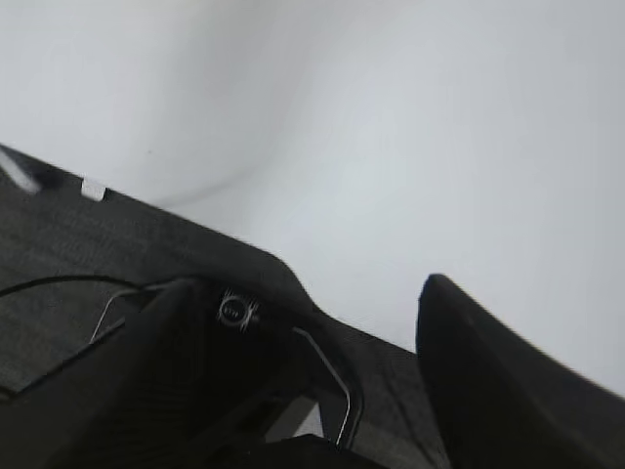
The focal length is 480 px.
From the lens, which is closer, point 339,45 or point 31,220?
point 339,45

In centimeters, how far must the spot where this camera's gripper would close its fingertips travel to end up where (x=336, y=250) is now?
22.8

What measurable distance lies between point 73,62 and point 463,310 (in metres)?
0.435

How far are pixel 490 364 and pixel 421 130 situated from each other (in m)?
0.292

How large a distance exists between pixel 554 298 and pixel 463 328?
0.262 meters

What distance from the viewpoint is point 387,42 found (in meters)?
0.371

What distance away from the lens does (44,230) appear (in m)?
1.460

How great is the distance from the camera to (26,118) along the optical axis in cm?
42.1

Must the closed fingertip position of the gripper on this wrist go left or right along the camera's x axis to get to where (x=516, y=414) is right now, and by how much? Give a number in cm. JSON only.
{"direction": "right", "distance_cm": 3.0}

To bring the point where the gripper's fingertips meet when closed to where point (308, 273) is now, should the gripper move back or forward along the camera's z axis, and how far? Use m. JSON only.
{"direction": "forward", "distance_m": 0.228}

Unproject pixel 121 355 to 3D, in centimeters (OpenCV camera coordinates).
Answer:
(-3.4, 2.4, 8.4)

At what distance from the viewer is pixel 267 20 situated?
39.6cm

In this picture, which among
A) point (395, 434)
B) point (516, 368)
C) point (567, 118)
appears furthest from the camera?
point (395, 434)

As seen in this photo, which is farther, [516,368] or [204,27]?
[204,27]

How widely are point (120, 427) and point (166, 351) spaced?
22 mm

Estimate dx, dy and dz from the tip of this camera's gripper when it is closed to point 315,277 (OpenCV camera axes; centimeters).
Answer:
(0.2, 1.9, 22.6)

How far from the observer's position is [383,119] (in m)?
0.360

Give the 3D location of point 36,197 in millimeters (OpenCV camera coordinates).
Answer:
(-852, -58, 1481)

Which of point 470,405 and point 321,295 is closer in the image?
point 470,405

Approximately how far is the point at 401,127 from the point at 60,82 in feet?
0.982

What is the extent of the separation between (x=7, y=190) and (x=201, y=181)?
1.424 m

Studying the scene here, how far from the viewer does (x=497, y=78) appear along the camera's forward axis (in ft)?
1.146

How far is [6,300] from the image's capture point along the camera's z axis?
1.468 metres

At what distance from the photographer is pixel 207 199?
375 mm

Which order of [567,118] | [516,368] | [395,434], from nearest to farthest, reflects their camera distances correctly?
[516,368], [567,118], [395,434]

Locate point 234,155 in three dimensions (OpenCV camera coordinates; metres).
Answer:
(-0.063, -0.048, 0.378)

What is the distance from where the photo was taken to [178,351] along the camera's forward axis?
102mm
